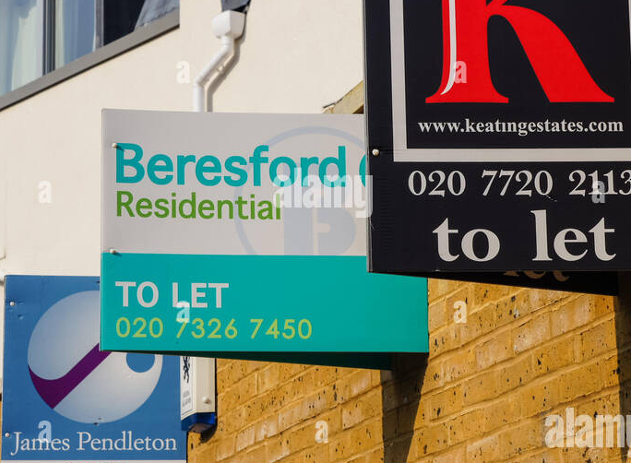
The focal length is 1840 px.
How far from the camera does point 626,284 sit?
661cm

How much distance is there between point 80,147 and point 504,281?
10031 mm

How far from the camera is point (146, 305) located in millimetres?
8159

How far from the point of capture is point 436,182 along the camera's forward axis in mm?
6339

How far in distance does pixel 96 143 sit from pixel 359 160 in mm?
7767

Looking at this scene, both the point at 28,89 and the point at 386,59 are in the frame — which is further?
the point at 28,89

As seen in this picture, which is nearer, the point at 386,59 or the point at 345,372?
the point at 386,59

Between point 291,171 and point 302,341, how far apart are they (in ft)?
2.50

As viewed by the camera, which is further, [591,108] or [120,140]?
[120,140]

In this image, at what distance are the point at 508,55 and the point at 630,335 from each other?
3.58 feet

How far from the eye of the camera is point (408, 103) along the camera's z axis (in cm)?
637

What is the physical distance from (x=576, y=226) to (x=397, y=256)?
625 mm

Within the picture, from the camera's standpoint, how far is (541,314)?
7.21m

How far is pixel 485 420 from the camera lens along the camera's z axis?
756cm

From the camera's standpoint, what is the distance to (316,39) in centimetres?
1300

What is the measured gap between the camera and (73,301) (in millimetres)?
11896

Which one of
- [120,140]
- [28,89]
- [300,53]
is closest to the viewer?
[120,140]

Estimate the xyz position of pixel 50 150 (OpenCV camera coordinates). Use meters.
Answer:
(-2.38, -0.72, 16.53)

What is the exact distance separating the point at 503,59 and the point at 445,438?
83.5 inches

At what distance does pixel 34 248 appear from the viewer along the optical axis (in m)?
16.4

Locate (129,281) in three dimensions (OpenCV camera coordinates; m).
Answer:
(-0.82, 0.22, 8.17)

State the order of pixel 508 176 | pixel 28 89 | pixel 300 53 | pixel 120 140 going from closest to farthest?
pixel 508 176, pixel 120 140, pixel 300 53, pixel 28 89

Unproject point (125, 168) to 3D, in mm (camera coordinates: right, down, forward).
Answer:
(-835, -277, 8074)
